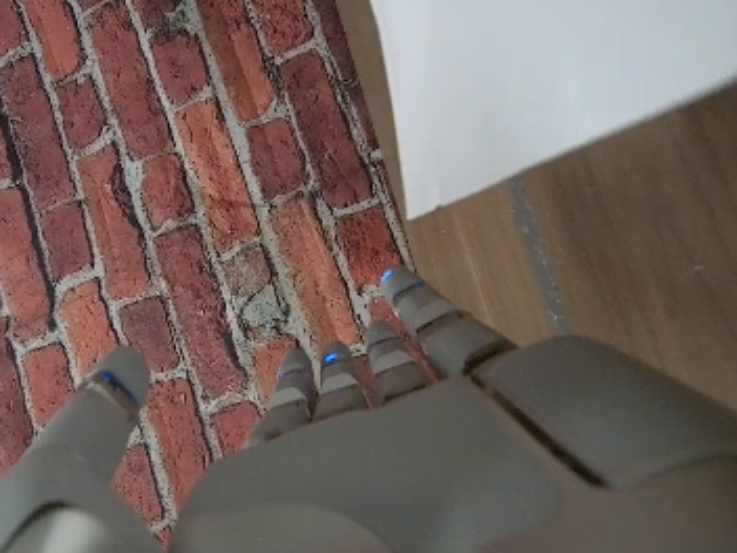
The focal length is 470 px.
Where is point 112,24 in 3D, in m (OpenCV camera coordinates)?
(-0.328, -0.298, 0.549)

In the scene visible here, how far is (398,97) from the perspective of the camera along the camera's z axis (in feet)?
0.418

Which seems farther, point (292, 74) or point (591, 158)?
point (292, 74)

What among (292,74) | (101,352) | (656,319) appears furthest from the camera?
(292,74)

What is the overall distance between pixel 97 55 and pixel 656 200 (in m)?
0.617

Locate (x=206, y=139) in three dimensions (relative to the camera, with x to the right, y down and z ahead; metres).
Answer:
(-0.202, -0.156, 0.550)

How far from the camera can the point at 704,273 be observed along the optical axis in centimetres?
18.4

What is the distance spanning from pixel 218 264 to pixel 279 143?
15.4cm

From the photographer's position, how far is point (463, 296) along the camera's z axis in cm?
41.5

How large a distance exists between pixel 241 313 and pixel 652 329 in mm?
401

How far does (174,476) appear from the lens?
19.64 inches

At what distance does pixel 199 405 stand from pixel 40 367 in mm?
208

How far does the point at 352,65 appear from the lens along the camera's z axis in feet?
1.898

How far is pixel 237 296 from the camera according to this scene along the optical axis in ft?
1.712

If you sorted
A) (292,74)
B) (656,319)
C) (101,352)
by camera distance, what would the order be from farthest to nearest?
(292,74)
(101,352)
(656,319)

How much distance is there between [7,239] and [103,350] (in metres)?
0.191

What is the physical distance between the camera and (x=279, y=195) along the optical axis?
550 mm

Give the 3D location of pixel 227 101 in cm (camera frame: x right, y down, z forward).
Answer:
(-17.6, -19.8, 55.5)

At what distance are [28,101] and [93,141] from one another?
0.107m

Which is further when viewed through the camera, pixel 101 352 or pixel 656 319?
pixel 101 352

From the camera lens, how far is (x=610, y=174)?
0.213 m

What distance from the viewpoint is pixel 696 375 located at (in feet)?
0.654

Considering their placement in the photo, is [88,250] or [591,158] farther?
[88,250]
